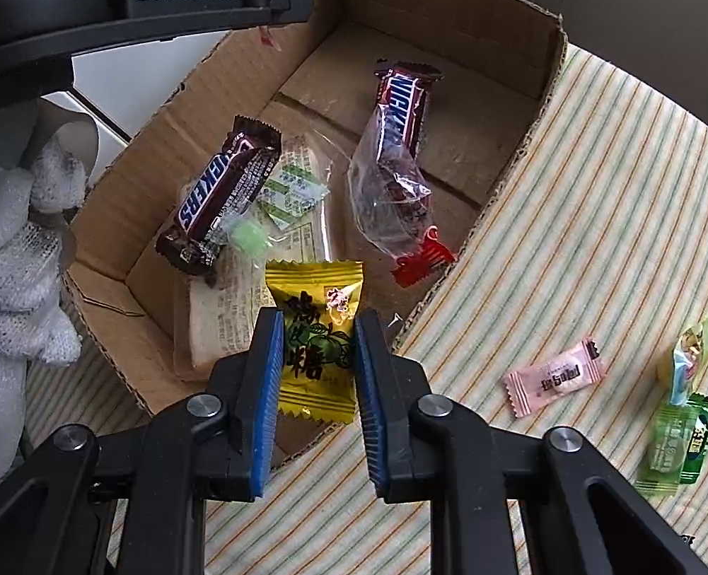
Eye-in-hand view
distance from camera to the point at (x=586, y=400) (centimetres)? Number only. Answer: 18.9
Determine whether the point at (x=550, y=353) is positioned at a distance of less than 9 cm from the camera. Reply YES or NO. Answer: NO
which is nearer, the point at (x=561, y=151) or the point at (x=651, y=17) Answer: point at (x=561, y=151)
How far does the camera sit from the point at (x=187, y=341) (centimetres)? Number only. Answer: 19.6
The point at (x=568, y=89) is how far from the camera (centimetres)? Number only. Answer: 22.5
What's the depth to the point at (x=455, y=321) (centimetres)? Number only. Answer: 21.3
